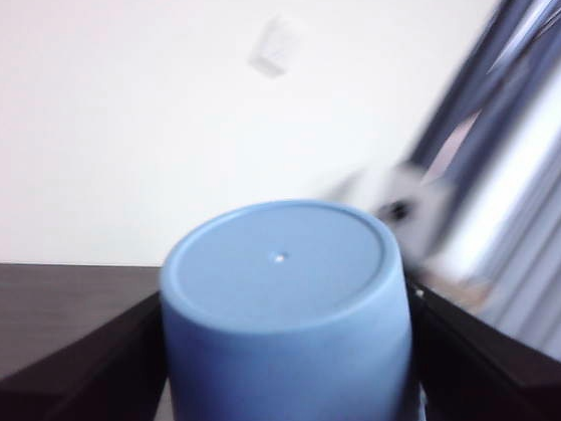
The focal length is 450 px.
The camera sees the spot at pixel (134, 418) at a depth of 0.10 metres.
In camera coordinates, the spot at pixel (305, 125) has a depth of 0.95 metres.
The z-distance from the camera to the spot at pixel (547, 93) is 1.32 metres.
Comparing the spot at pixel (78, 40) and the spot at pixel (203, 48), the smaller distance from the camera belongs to the spot at pixel (78, 40).
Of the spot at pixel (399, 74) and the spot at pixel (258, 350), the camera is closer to the spot at pixel (258, 350).
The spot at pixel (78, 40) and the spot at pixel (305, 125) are 0.46 metres apart.
